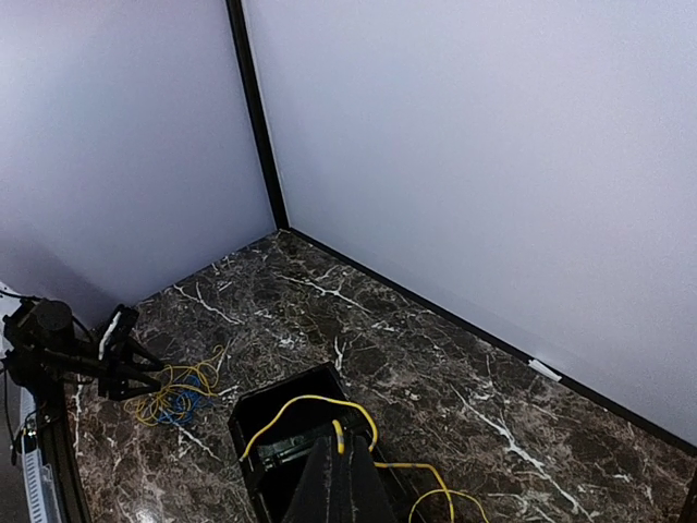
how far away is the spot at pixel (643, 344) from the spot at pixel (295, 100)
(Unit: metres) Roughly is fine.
0.82 m
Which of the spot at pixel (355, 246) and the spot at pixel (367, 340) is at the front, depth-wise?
The spot at pixel (367, 340)
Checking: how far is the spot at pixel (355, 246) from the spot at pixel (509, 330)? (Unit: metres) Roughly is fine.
0.41 m
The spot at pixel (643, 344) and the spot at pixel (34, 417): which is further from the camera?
The spot at pixel (34, 417)
